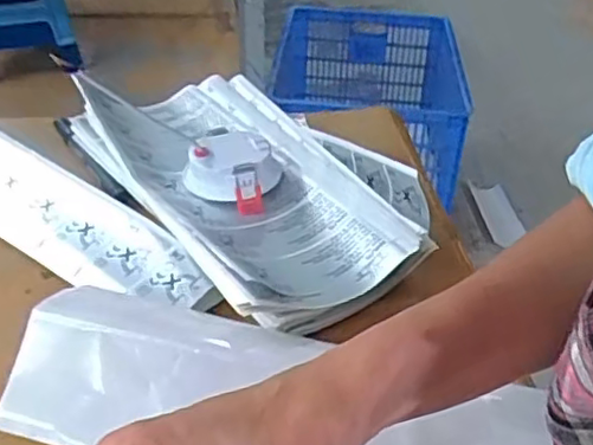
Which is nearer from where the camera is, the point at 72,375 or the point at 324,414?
the point at 324,414

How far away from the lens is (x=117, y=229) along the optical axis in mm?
512

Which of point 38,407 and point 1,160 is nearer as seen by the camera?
point 38,407

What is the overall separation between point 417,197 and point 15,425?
0.291 m

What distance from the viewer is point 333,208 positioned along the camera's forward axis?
52.0 centimetres

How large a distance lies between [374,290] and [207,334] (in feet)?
0.375

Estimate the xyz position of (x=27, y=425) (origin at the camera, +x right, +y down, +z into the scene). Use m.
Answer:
(-0.141, 0.107, 0.395)

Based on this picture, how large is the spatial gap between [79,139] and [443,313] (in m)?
0.427

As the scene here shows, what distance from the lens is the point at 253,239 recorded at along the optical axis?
1.640 ft

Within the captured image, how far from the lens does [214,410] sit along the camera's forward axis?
9.48 inches

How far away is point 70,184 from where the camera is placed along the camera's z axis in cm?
54.3

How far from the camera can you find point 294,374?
10.12 inches

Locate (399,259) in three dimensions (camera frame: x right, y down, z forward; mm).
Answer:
(66, 24, 467)

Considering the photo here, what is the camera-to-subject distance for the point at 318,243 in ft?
1.639

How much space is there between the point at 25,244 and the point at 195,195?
0.121m

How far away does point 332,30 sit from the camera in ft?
7.561

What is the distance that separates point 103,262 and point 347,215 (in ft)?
0.551

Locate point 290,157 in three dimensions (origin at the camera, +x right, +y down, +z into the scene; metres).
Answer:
(-0.005, -0.051, 0.577)

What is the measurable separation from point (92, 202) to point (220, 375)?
0.193 meters

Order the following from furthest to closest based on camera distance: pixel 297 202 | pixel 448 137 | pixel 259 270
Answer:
pixel 448 137 > pixel 297 202 > pixel 259 270

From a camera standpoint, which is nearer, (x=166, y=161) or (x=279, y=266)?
(x=279, y=266)

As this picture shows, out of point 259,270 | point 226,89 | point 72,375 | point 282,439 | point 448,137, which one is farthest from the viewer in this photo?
point 448,137

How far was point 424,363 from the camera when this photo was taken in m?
0.280
